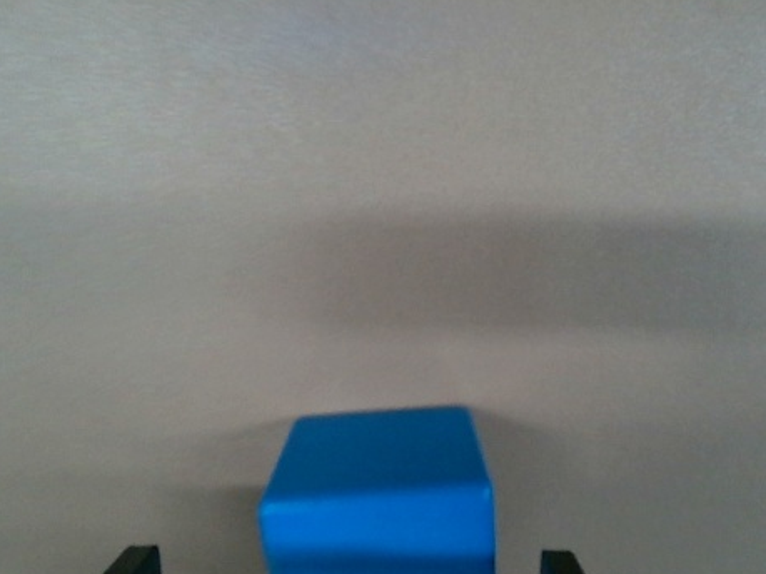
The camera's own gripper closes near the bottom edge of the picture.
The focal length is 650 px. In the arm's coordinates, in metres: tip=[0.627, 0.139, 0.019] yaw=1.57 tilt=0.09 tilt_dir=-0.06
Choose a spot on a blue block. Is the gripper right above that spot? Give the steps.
Blue block: at (383, 563)
Spot straight below the gripper: (357, 566)
Error right in the image ~ 0.007 m
Error up in the image ~ 0.015 m
Image right, in the arm's axes = (cos(yaw), sin(yaw)) = (cos(1.57), sin(1.57)) = (0.001, 1.000)
Image up, in the arm's axes = (-sin(yaw), cos(yaw)) = (-1.000, 0.001)
Move = error right * image right + error up * image up = 0.007 * (0.001, 1.000) + 0.015 * (-1.000, 0.001) = (-0.015, 0.007) m
New position = tip + move = (0.627, 0.139) + (-0.015, 0.007) = (0.612, 0.146) m
Distance to move = sqrt((-0.015)**2 + 0.007**2) = 0.017 m
Lined up (within 0.02 m)? 0.017 < 0.02, so yes
